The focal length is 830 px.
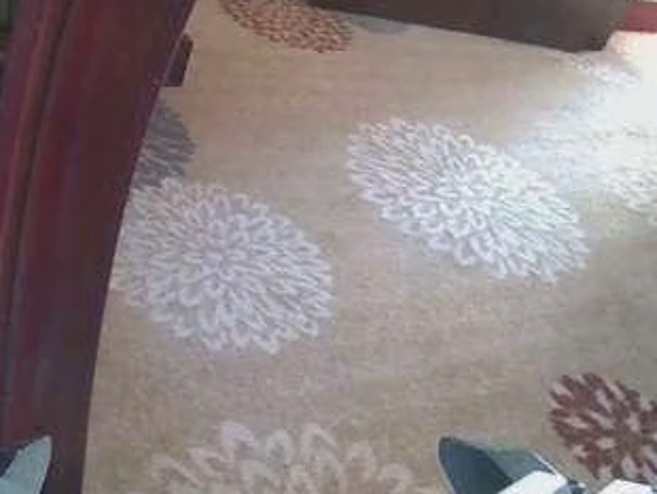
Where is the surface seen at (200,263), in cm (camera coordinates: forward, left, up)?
(108.1, 16.9, -2.2)

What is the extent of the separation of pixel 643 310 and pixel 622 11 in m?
1.162

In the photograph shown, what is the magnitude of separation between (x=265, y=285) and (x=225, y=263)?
6.1cm

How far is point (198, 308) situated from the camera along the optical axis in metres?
1.014

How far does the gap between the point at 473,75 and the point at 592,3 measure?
19.61 inches

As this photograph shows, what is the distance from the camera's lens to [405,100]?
5.549 feet

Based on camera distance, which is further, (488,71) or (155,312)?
(488,71)

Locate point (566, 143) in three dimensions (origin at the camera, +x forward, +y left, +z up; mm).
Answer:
(1804, -484, 214)

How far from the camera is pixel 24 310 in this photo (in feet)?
1.437

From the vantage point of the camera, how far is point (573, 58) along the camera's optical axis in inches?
88.55

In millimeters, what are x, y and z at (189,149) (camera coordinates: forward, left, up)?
(1279, 217, 152)

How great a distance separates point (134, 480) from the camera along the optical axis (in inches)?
31.35

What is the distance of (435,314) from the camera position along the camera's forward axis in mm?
1182

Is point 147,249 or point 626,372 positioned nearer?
point 147,249

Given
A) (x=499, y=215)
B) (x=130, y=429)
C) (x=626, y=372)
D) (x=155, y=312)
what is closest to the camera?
(x=130, y=429)

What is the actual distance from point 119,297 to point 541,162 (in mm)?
993

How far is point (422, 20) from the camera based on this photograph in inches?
80.70

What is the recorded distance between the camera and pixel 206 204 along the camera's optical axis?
1.186m

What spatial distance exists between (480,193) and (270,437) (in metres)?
0.744

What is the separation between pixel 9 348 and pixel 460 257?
0.951 metres

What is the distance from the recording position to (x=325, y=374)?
1.010m

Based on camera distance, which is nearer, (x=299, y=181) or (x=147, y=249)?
(x=147, y=249)

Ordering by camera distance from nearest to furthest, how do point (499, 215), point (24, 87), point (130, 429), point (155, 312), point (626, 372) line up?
point (24, 87)
point (130, 429)
point (155, 312)
point (626, 372)
point (499, 215)
